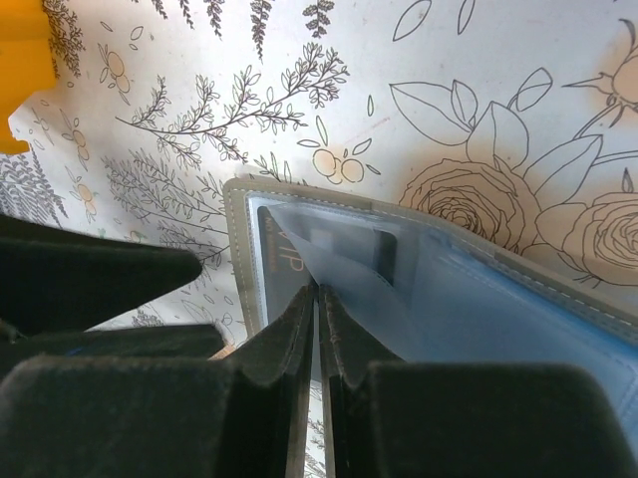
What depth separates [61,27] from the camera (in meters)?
0.171

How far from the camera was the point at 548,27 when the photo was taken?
3.36 inches

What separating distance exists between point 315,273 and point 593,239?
0.290ft

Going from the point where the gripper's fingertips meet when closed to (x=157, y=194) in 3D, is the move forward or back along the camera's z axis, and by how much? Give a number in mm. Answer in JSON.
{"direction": "forward", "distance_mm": 42}

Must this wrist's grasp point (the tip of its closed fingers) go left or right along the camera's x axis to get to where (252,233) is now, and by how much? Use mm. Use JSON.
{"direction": "left", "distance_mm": 26}

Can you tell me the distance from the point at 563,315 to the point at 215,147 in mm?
131

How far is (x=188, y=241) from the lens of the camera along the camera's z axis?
19.5 cm

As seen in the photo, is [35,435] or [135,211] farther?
[135,211]

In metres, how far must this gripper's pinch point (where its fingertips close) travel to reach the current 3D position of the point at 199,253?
0.076

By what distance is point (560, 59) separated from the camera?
8.7cm

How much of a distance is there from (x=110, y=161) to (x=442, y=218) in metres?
0.169

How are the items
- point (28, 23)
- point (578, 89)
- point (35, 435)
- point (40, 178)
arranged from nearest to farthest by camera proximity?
point (35, 435)
point (578, 89)
point (28, 23)
point (40, 178)

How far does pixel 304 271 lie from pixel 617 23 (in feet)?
0.378

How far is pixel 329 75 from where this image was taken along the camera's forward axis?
11.7 cm

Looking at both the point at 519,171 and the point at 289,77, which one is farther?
the point at 289,77

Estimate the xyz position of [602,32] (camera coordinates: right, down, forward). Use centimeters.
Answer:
(6.0, -4.4, 8.1)

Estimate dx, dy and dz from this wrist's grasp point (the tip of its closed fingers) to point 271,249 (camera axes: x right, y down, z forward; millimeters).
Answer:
(-18, -17, 8)

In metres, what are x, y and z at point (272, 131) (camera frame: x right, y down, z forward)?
(-0.016, -0.039, 0.137)

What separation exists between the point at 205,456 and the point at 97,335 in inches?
4.40

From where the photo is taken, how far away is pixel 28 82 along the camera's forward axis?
17.7cm

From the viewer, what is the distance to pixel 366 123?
11.8cm

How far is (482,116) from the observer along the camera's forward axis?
3.95 inches

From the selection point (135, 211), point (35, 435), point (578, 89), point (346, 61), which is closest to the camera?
point (35, 435)

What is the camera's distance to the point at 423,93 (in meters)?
0.105

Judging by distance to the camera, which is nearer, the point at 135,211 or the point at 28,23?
the point at 28,23

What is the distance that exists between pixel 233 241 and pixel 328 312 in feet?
0.246

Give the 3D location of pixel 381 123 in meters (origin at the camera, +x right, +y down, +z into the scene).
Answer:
(0.018, -0.035, 0.116)
